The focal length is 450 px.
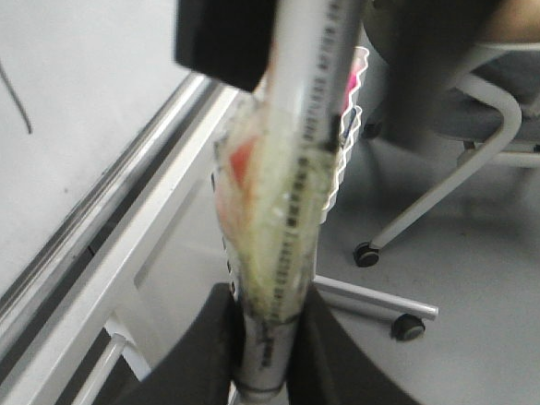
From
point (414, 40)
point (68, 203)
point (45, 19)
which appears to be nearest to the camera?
point (414, 40)

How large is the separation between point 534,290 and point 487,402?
0.330 m

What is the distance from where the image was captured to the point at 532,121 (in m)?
0.929

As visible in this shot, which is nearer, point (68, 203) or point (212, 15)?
point (212, 15)

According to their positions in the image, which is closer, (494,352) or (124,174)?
(124,174)

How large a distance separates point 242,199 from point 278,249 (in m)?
0.011

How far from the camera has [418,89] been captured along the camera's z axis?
131mm

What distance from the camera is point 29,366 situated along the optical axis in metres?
0.217

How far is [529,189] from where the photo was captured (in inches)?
52.88

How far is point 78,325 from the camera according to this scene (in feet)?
0.768

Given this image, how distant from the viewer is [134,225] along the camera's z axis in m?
0.273

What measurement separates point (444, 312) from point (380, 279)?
16.1 cm

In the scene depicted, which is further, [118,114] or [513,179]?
[513,179]

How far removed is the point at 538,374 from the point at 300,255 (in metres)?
1.116

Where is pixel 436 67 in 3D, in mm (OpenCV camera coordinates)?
(45, -37, 125)

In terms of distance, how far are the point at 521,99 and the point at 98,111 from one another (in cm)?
84.5

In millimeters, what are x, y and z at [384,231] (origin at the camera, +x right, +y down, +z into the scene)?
(307, 76, 1230)

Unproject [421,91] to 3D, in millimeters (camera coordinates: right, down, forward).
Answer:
(44, -32, 132)

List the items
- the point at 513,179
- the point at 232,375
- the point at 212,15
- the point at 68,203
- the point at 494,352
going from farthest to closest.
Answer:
the point at 513,179 → the point at 494,352 → the point at 68,203 → the point at 232,375 → the point at 212,15

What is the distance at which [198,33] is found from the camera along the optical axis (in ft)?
0.235

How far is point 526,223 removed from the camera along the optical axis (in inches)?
49.66

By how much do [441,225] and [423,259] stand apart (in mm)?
135

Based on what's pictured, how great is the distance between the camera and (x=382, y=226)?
127.4 centimetres
